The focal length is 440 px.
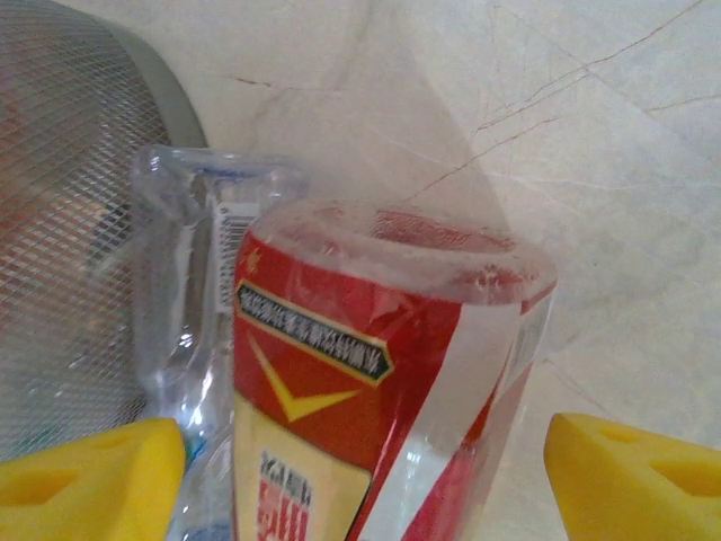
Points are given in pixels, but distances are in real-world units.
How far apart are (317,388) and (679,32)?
109 millimetres

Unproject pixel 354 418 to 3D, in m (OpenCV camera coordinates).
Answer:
(0.000, 0.026, 0.080)

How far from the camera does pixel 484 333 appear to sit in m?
0.070

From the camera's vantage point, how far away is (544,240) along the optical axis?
0.391 feet

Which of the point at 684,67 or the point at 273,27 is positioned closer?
the point at 684,67

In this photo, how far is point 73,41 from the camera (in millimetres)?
158

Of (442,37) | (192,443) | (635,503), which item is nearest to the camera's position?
(635,503)

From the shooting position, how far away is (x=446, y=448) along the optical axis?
79 mm

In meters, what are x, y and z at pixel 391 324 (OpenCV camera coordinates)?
(0.006, 0.009, 0.073)

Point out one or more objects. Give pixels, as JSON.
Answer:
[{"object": "clear crushed bottle", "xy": [180, 294]}]

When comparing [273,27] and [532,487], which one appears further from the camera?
[273,27]

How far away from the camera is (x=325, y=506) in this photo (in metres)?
0.088

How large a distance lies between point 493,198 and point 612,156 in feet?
0.100

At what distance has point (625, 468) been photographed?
67 mm

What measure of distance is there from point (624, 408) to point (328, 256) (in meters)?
0.092

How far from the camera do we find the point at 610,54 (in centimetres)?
10.4

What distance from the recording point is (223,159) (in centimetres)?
12.9

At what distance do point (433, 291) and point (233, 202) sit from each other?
2.81 inches
